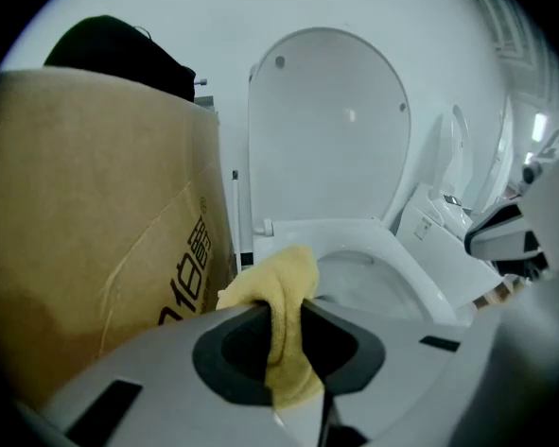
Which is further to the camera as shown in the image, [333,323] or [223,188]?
[223,188]

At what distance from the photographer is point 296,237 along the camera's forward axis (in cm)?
27.5

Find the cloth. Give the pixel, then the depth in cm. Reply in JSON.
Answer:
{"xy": [274, 282], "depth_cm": 9.0}

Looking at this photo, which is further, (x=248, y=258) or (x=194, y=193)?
(x=248, y=258)

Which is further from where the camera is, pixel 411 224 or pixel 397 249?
pixel 411 224

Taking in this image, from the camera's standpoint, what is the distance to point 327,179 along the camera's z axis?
0.265 m

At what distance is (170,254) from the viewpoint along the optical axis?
145 mm

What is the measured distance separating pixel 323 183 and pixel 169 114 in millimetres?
265

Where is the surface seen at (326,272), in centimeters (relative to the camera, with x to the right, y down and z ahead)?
(12.7, 13.2, 35.8)

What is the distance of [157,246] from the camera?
121 mm

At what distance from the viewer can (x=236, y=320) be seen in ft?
0.210

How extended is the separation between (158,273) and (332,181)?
12.09 inches

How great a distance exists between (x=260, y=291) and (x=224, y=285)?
0.339 m

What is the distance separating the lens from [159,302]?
107 mm

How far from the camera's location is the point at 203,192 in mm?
273

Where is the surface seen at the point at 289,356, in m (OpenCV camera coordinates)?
(0.007, 0.100, 0.082)

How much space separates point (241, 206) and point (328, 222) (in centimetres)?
33.9

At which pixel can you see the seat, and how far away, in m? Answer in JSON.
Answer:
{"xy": [410, 269], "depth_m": 0.231}

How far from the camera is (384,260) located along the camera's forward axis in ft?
0.841
